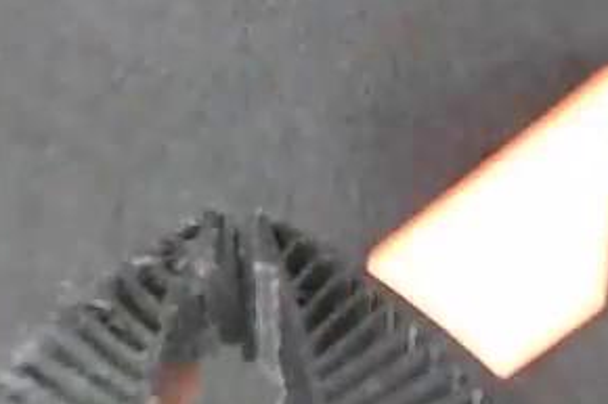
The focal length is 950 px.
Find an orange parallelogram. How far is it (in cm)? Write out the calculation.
Location: (523, 233)
Edges: (490, 157), (604, 302)
Size in pixels = √((604 − 490)² + (302 − 157)²) = 184 px
Real size ≈ 3.1 cm
Depth = focal length × real size ÷ size in pixels = 950 × 3.1 ÷ 184 = 16.0 cm
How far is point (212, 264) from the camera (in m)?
0.12
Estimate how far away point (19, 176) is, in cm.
15.6
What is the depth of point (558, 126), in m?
0.14
